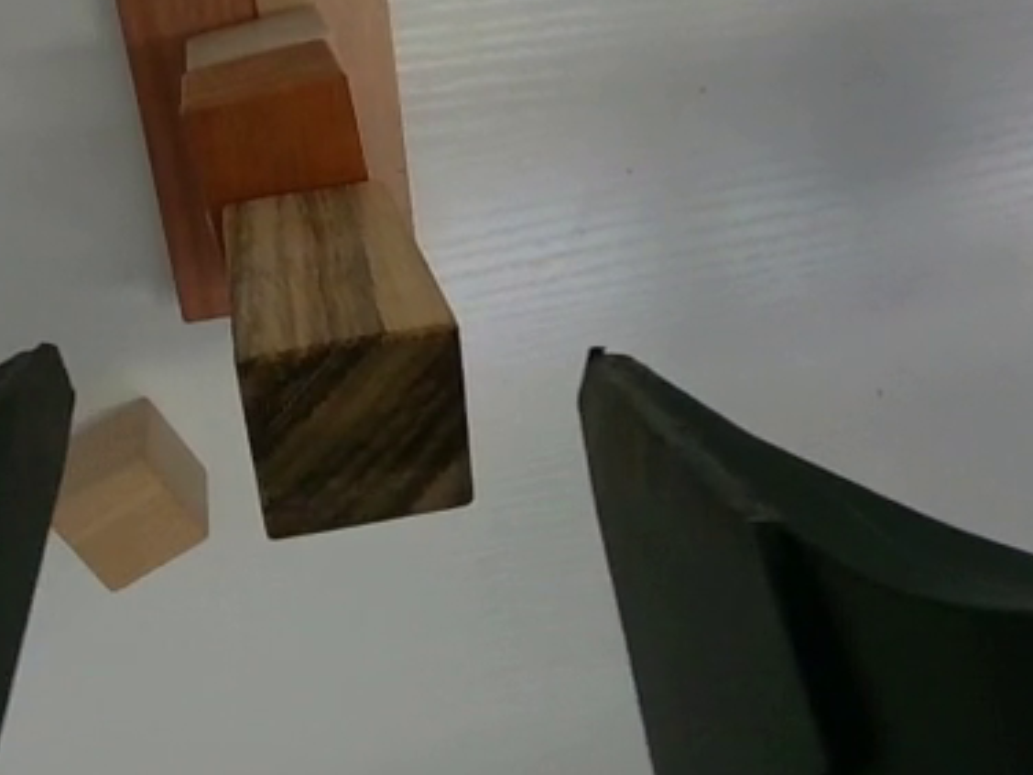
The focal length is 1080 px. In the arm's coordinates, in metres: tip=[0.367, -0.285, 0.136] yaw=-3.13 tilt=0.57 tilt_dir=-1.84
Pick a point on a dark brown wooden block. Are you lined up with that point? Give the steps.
Dark brown wooden block: pixel (347, 339)
Spot straight below the gripper: (318, 371)
Offset right in the picture ≈ 0.003 m
Offset up in the picture ≈ 0.008 m
Picture right, in the arm's axes = (cos(yaw), sin(yaw)) = (cos(-3.13), sin(-3.13)) = (-1.000, -0.012)
Picture up, in the arm's axes = (-sin(yaw), cos(yaw)) = (0.012, -1.000)
Move = offset right × picture right + offset up × picture up = 0.003 × (-1.000, -0.012) + 0.008 × (0.012, -1.000) = (-0.003, -0.008) m
New position = tip + move = (0.367, -0.285) + (-0.003, -0.008) = (0.364, -0.293) m
Distance to move = √((-0.003)² + (-0.008)²) = 0.009 m
Lined up (within 0.02 m)? 0.009 < 0.02, so yes
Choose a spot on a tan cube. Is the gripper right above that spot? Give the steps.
Tan cube: pixel (133, 504)
Spot straight below the gripper: (318, 371)
Offset right in the picture ≈ -0.034 m
Offset up in the picture ≈ -0.080 m
Picture right, in the arm's axes = (cos(yaw), sin(yaw)) = (cos(-3.13), sin(-3.13)) = (-1.000, -0.012)
Picture up, in the arm's axes = (-sin(yaw), cos(yaw)) = (0.012, -1.000)
Move = offset right × picture right + offset up × picture up = -0.034 × (-1.000, -0.012) + (-0.080) × (0.012, -1.000) = (0.033, 0.080) m
New position = tip + move = (0.367, -0.285) + (0.033, 0.080) = (0.400, -0.205) m
Distance to move = √(0.033² + 0.080²) = 0.087 m
Lined up (within 0.02 m)? 0.087 ≥ 0.02, so no
